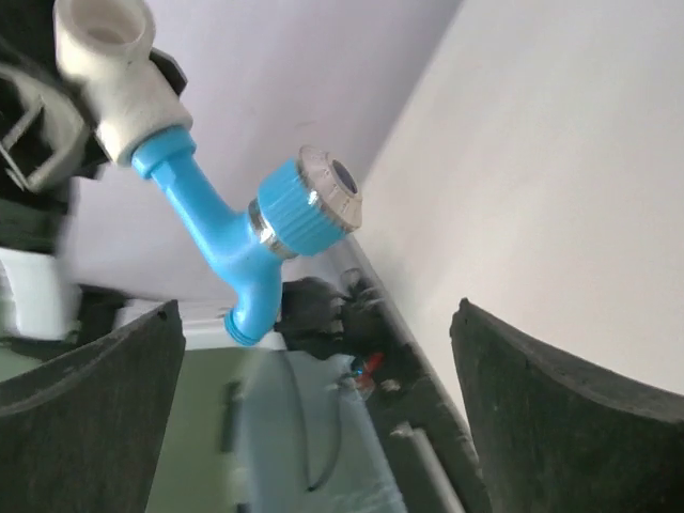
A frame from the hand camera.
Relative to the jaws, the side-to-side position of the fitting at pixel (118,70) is 8 centimetres left.
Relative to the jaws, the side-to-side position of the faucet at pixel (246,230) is 3 centimetres left.
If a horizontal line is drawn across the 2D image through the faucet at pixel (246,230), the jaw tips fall below it.
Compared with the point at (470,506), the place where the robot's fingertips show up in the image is higher.
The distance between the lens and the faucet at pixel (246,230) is 17 centimetres.
